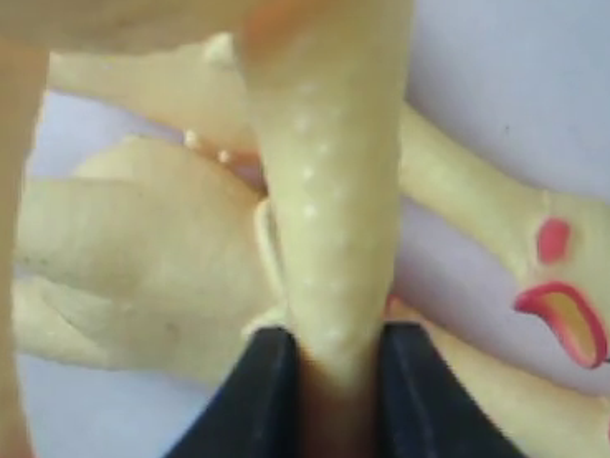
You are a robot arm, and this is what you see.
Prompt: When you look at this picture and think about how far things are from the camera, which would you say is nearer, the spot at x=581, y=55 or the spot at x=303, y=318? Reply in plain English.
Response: Comparing how far the spot at x=581, y=55 and the spot at x=303, y=318 are from the camera, the nearer is the spot at x=303, y=318.

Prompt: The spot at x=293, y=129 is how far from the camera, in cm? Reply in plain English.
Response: The camera is separated from the spot at x=293, y=129 by 10.0 centimetres.

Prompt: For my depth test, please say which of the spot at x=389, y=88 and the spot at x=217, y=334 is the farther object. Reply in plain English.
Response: Of the spot at x=389, y=88 and the spot at x=217, y=334, the more remote from the camera is the spot at x=217, y=334.

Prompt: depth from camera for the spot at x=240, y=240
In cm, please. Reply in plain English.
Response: From the look of it, the spot at x=240, y=240 is 27.1 centimetres from the camera.

